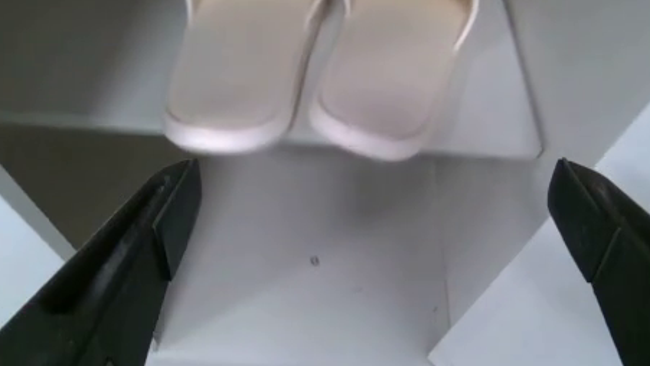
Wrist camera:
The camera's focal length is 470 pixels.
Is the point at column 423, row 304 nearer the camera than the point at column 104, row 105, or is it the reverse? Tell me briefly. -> Closer: the point at column 104, row 105
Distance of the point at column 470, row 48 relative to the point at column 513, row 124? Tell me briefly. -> Around 8.1 cm, point to point.
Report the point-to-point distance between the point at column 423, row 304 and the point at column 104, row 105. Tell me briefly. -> Roughly 36.1 cm.
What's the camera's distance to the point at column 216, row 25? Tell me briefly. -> Roughly 32.6 cm from the viewpoint.
